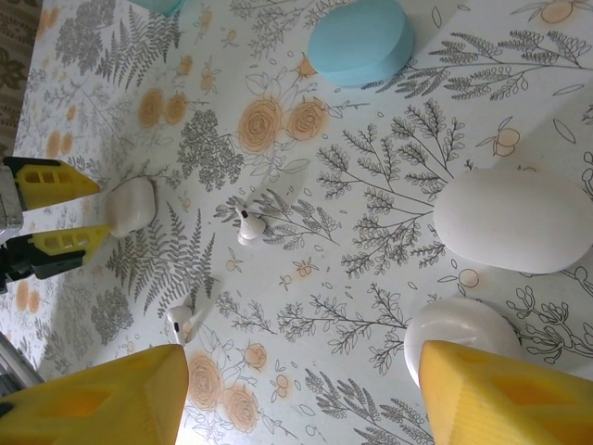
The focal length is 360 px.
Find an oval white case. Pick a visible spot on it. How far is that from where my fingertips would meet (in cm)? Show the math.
Where the fingertips would meet: at (303, 360), depth ≈ 9.3 cm
Oval white case: at (523, 222), depth ≈ 14.1 cm
Forward = object depth - fingertip depth = 14.1 - 9.3 = 4.8 cm
Right of the fingertips ≈ 8.7 cm
Down from the fingertips ≈ -3.6 cm
Total distance = √(forward² + right² + down²) = √(4.8² + 8.7² + (-3.6)²) = 10.6 cm
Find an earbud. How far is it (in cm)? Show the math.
Pixel: (252, 227)
Edge pixels: (241, 225), (264, 223)
Apparent size = √((264 - 241)² + (225 - 223)²) = 23 px
Actual size ≈ 1.5 cm
Distance = focal length · actual size / apparent size = 360 · 1.5 / 23 = 23.5 cm
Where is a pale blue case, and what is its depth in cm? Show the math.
Pixel: (361, 44)
Edge pixels: (310, 61), (411, 26)
Apparent size = √((411 - 310)² + (61 - 26)²) = 107 px
Actual size ≈ 5.8 cm
Distance = focal length · actual size / apparent size = 360 · 5.8 / 107 = 19.5 cm
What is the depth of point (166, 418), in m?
0.080
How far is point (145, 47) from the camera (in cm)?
36.7
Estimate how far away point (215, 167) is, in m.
0.286
